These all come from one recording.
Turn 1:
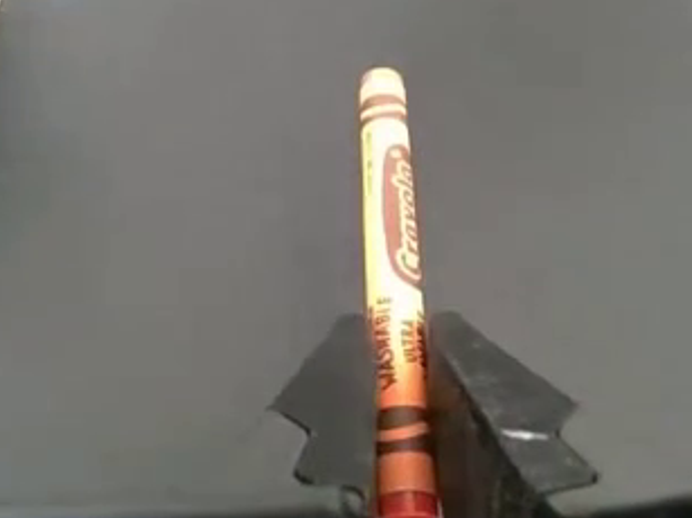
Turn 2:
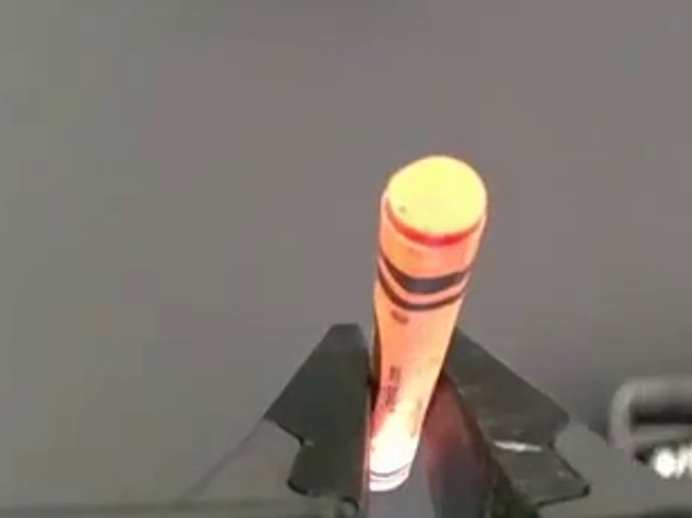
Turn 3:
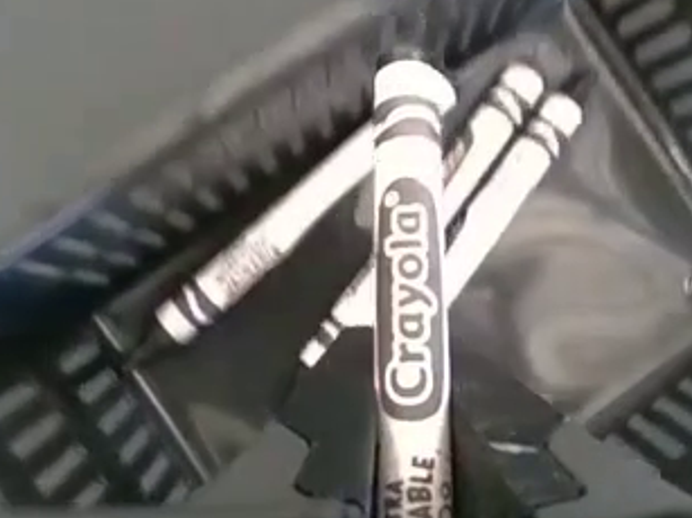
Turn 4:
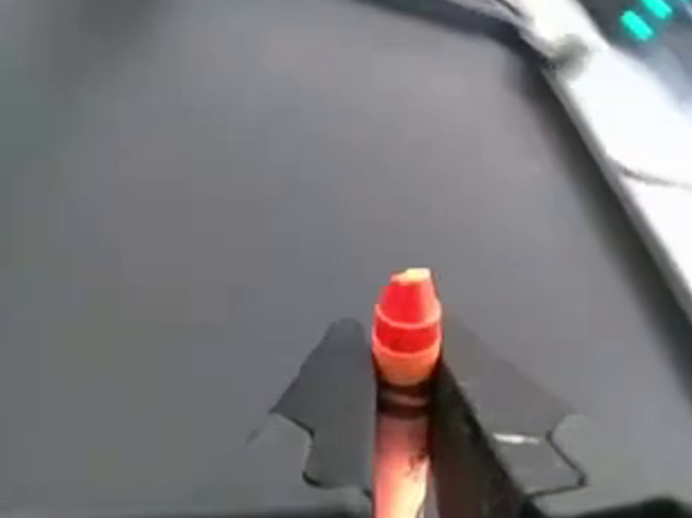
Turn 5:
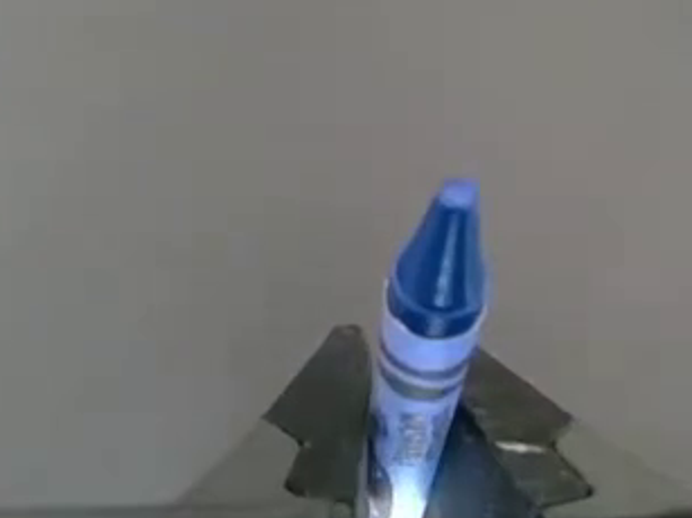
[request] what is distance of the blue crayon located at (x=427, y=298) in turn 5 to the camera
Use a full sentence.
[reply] Measured from the camera, the blue crayon located at (x=427, y=298) in turn 5 is 7.5 centimeters away.
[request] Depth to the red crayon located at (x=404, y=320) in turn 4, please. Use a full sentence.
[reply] In camera coordinates, the red crayon located at (x=404, y=320) in turn 4 has a depth of 9.7 centimeters.
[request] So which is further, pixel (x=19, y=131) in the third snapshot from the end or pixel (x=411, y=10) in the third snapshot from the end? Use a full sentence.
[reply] When pixel (x=19, y=131) in the third snapshot from the end and pixel (x=411, y=10) in the third snapshot from the end are compared by camera distance, the farther is pixel (x=19, y=131) in the third snapshot from the end.
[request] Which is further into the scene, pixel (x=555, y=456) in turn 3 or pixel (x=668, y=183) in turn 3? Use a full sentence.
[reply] Comparing pixel (x=555, y=456) in turn 3 with pixel (x=668, y=183) in turn 3, the object at greater depth is pixel (x=668, y=183) in turn 3.
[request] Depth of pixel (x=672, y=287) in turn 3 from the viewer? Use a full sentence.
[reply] The camera is separated from pixel (x=672, y=287) in turn 3 by 17.0 centimeters.
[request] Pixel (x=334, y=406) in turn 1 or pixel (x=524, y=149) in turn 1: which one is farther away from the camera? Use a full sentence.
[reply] Out of pixel (x=334, y=406) in turn 1 and pixel (x=524, y=149) in turn 1, the one further from the camera is pixel (x=524, y=149) in turn 1.
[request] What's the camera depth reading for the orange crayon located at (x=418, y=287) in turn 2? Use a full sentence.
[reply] The camera sees the orange crayon located at (x=418, y=287) in turn 2 at a depth of 8.4 centimeters.
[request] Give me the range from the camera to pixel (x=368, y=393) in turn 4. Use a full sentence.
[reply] Seen from the camera, pixel (x=368, y=393) in turn 4 lies at a depth of 8.6 centimeters.
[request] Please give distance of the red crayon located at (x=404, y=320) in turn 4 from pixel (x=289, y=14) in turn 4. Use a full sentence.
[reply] The Euclidean distance from the red crayon located at (x=404, y=320) in turn 4 to pixel (x=289, y=14) in turn 4 measures 48.7 centimeters.
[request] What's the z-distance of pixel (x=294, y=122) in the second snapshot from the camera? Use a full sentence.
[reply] Seen from the camera, pixel (x=294, y=122) in the second snapshot lies at a depth of 26.3 centimeters.
